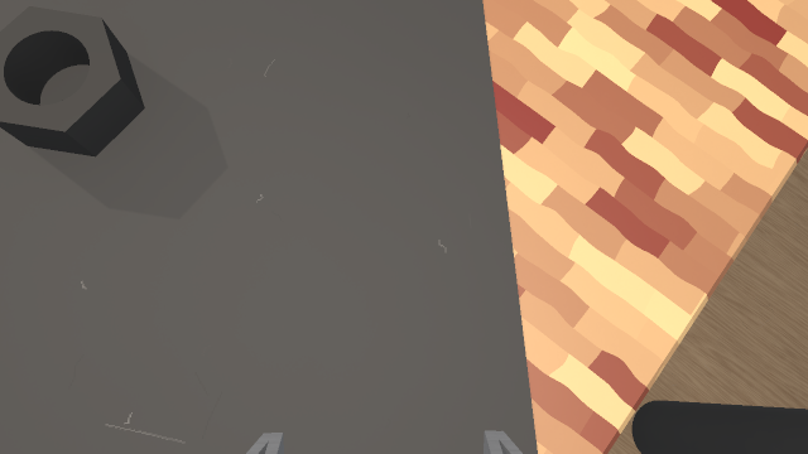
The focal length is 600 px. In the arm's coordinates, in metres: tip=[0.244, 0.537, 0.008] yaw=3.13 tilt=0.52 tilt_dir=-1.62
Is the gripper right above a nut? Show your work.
Nut: pixel (51, 53)
Spot straight below the gripper: (379, 420)
Error right in the picture ≈ -0.106 m
Error up in the picture ≈ 0.113 m
Picture right, in the arm's axes = (cos(yaw), sin(yaw)) = (cos(3.13), sin(3.13)) = (-1.000, 0.012)
Picture up, in the arm's axes = (-sin(yaw), cos(yaw)) = (-0.012, -1.000)
Move = error right * picture right + error up * picture up = -0.106 * (-1.000, 0.012) + 0.113 * (-0.012, -1.000) = (0.105, -0.114) m
New position = tip + move = (0.244, 0.537) + (0.105, -0.114) = (0.349, 0.423) m
Distance to move = sqrt(0.105^2 + (-0.114)^2) = 0.155 m
Lined up (within 0.02 m)? 0.155 >= 0.02, so no
